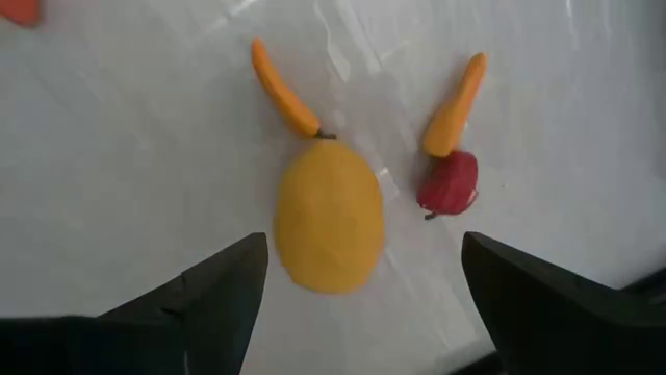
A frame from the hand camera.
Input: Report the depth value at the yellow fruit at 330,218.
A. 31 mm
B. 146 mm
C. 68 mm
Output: B
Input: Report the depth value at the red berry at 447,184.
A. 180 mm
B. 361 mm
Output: A
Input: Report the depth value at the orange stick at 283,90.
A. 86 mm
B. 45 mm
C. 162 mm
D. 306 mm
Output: C
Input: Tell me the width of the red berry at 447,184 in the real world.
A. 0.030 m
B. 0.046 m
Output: A
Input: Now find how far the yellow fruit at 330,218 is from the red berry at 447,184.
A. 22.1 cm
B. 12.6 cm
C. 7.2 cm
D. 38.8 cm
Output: C
